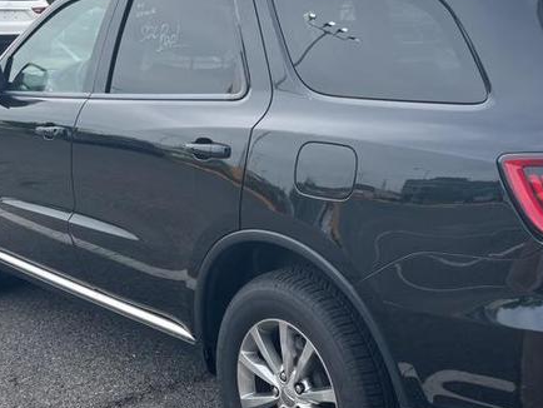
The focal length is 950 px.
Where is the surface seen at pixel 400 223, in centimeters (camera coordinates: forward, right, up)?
(251, 34, -5)

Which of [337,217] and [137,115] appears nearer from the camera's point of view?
[337,217]

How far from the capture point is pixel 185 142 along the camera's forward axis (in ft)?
10.8

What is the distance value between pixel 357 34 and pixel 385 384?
3.44 ft

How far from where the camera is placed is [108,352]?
4.49 m

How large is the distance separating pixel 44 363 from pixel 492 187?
2.68 meters

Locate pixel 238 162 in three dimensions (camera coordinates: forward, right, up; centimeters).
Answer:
(305, -10, 13)

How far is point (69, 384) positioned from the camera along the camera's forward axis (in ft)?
13.6

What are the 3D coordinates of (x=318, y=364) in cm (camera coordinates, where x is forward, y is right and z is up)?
(291, 14, -49)

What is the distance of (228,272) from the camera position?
3.29 metres

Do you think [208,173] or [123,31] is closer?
[208,173]

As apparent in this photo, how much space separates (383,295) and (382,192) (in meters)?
0.28

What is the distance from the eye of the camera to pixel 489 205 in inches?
91.7

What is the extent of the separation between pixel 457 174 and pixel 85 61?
2.16m

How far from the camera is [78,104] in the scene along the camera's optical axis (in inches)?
157

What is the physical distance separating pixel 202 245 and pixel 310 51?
77 cm

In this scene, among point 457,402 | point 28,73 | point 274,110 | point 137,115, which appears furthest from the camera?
point 28,73

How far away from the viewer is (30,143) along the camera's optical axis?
427 centimetres

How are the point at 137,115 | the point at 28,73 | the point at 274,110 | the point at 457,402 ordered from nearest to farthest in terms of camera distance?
the point at 457,402 → the point at 274,110 → the point at 137,115 → the point at 28,73

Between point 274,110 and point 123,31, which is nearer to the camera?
point 274,110

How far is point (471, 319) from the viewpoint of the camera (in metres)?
2.38

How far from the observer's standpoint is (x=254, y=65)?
10.4 ft

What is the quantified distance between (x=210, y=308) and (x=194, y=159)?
53 cm
